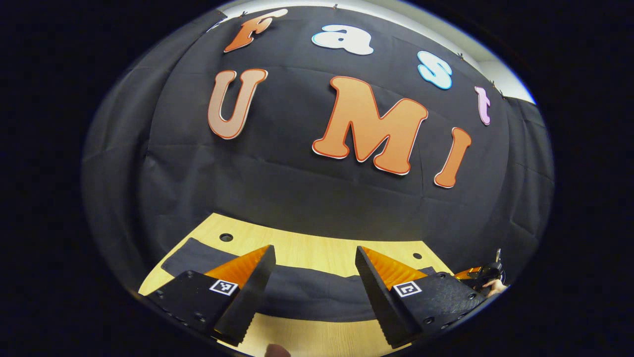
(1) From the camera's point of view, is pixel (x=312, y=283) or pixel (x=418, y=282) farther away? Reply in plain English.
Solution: As for pixel (x=418, y=282) and pixel (x=312, y=283), the farther away is pixel (x=312, y=283).
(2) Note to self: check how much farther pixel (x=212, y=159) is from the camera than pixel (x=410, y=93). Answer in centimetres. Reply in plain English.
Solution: How much farther pixel (x=212, y=159) is than pixel (x=410, y=93) from the camera: 17.1 centimetres.
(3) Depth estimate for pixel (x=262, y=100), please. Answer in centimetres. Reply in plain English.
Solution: Pixel (x=262, y=100) lies at roughly 46.3 centimetres from the camera.
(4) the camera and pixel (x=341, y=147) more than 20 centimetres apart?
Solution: yes
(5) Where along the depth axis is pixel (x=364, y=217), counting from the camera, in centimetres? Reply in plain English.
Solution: Pixel (x=364, y=217) has a depth from the camera of 64.9 centimetres.
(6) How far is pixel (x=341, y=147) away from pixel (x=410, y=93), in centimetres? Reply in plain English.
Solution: The distance from pixel (x=341, y=147) to pixel (x=410, y=93) is 36.2 centimetres.
